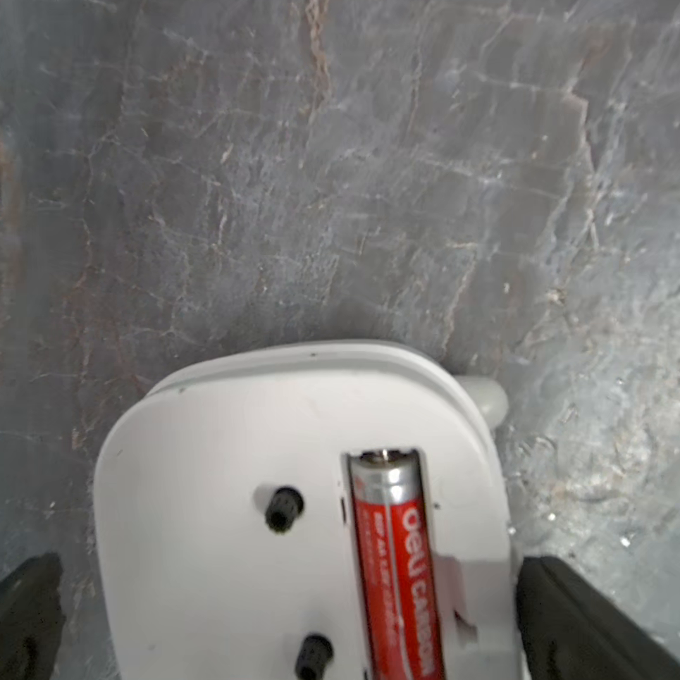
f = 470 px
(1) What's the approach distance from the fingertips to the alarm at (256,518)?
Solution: Approx. 0.9 cm
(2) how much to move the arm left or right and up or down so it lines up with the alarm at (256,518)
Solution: 0.5 cm to the left / 0.8 cm up
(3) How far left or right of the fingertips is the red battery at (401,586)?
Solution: 2.4 cm to the right
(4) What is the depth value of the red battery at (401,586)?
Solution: Approx. 9.3 cm
